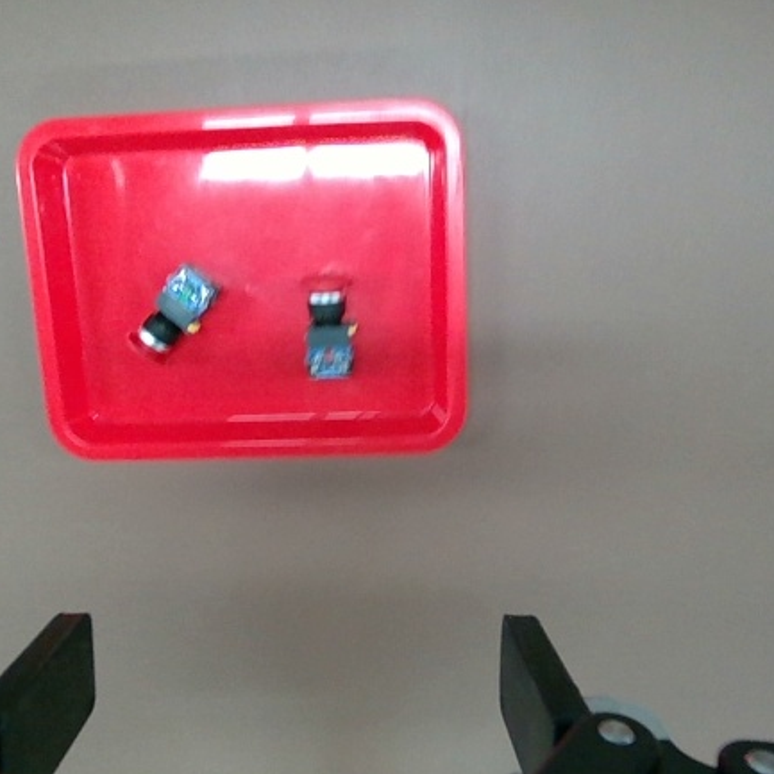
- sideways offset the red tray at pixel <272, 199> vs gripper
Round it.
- Left by 5 cm
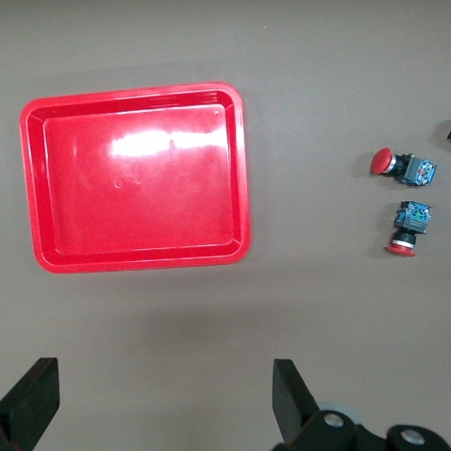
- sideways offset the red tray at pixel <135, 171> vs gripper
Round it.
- Left by 7 cm
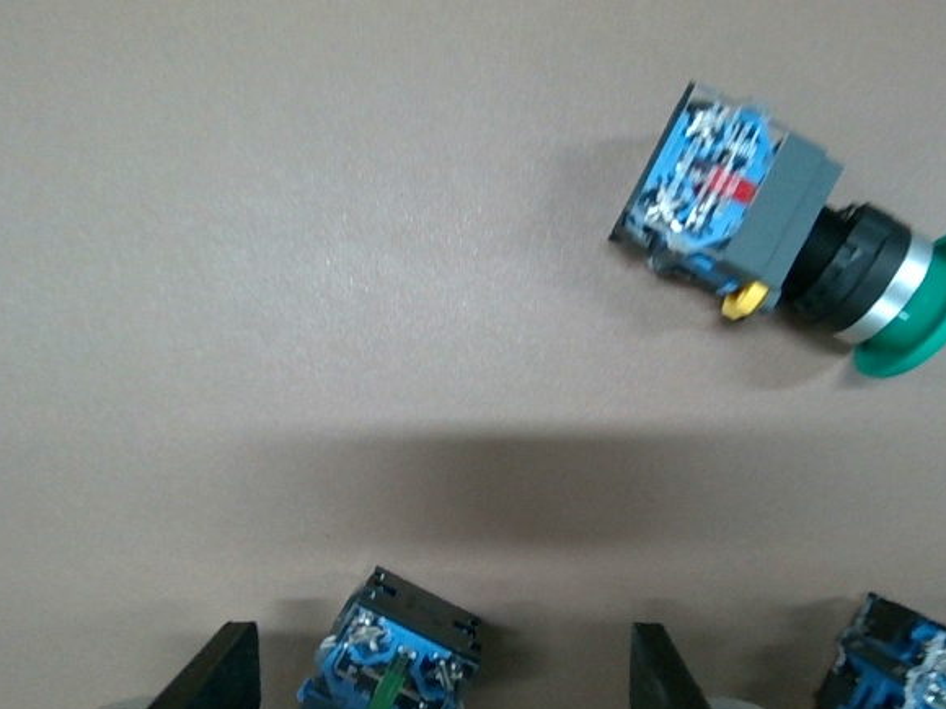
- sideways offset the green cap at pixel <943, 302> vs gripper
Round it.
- Right by 11 cm
